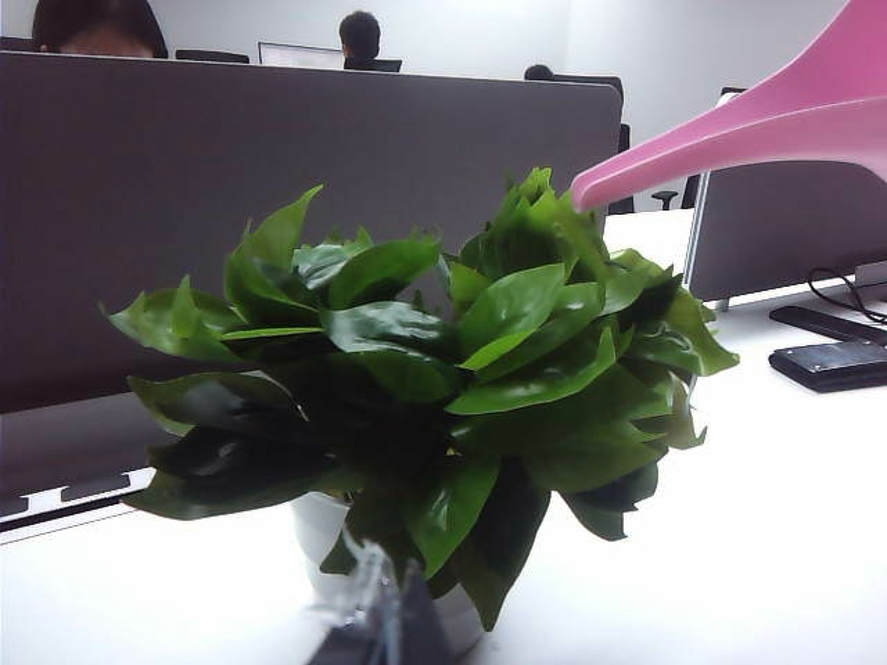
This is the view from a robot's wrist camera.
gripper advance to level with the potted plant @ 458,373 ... 14.6 centimetres.
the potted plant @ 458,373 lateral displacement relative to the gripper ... 0.9 centimetres to the right.
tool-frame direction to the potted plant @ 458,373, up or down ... Down.
